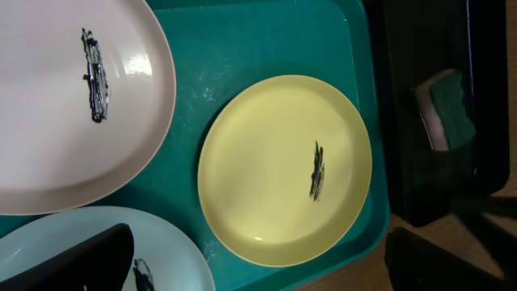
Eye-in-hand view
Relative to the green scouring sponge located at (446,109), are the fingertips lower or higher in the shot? lower
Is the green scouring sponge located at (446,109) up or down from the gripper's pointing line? down
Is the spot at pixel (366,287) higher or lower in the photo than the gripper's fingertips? lower
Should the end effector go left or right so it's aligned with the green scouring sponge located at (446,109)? right
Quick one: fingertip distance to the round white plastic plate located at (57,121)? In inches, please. about 7.3 inches
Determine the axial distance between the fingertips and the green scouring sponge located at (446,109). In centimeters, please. about 22.5 centimeters
